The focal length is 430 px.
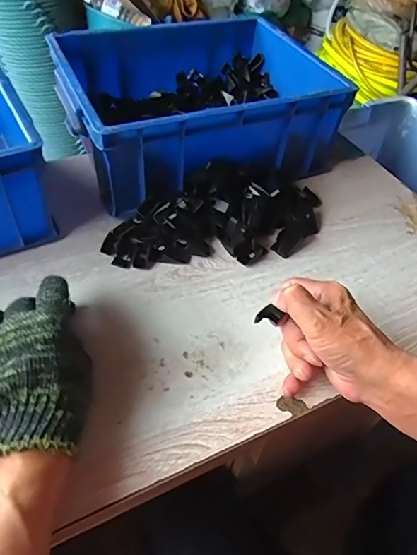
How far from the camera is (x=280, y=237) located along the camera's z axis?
0.523 meters

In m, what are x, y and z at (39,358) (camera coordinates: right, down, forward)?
(-0.128, 0.061, 0.323)

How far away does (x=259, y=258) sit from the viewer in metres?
0.505

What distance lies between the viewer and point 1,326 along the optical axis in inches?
13.49

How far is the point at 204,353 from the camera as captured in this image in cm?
41.6

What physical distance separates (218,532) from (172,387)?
25.0 cm

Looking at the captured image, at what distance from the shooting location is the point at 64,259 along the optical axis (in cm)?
48.0

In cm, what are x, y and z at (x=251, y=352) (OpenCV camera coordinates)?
(4.2, 7.5, 42.2)

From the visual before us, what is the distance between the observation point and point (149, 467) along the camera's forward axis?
13.44 inches

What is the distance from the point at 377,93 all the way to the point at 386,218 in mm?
1599

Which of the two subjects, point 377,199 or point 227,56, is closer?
point 377,199

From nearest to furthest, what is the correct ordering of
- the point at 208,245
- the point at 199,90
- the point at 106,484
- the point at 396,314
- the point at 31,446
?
the point at 31,446
the point at 106,484
the point at 396,314
the point at 208,245
the point at 199,90

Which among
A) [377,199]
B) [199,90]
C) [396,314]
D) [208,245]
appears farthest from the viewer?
[199,90]

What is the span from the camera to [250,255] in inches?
20.00

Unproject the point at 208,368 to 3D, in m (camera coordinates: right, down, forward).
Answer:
(0.000, 0.087, 0.405)

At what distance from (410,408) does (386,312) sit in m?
0.159

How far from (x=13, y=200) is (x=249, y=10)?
7.398 ft

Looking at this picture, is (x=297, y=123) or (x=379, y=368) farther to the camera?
(x=297, y=123)

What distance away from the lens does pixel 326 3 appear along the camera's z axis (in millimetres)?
2315

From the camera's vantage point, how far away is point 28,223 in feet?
1.526

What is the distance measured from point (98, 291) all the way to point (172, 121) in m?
0.198

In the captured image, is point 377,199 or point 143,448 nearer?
point 143,448

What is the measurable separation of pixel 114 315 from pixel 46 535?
0.207m
